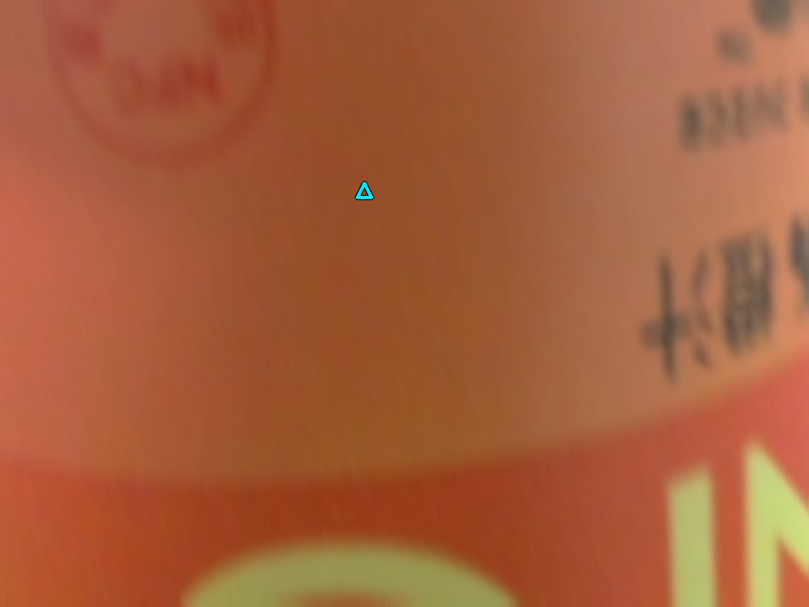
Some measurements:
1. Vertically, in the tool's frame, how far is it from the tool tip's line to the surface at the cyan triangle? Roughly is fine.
Up by 2 inches.
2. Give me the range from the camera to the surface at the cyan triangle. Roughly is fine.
2 inches.
